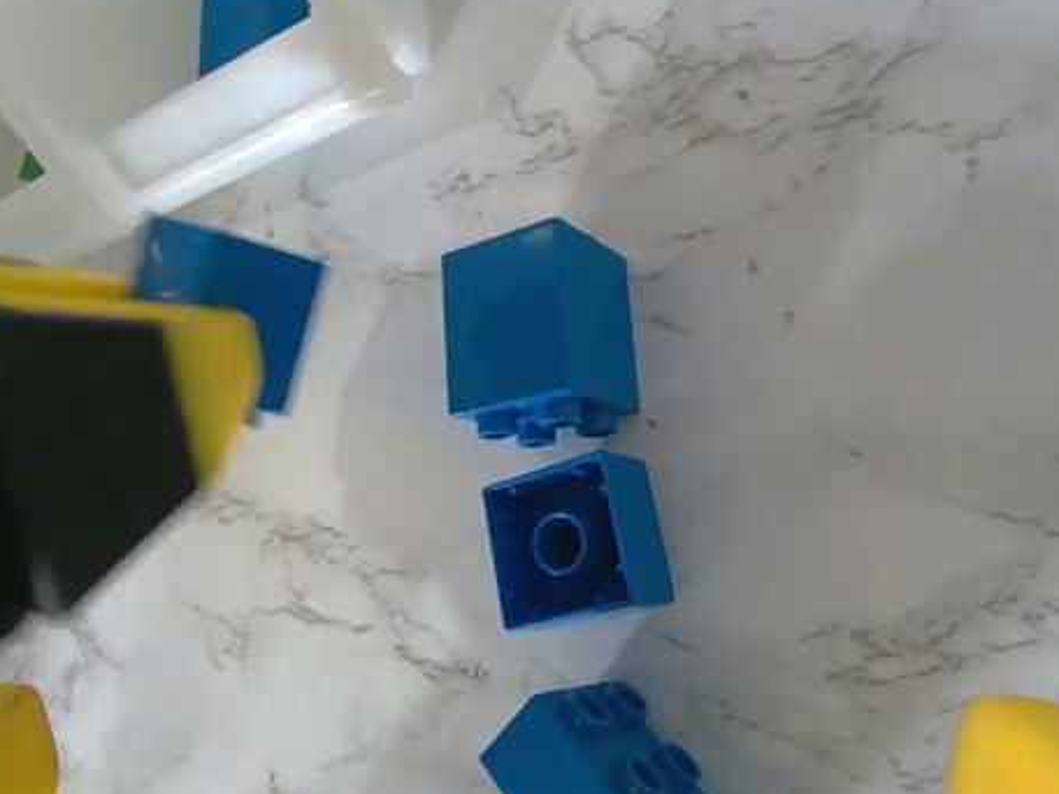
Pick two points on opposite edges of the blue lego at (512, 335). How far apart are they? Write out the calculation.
True span ≈ 4.2 cm
Endpoints: (447, 342), (630, 324)
Apparent span = √((630 - 447)² + (342 - 324)²) = 184 px
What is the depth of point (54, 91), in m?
0.28
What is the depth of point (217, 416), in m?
0.18
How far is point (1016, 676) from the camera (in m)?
0.16
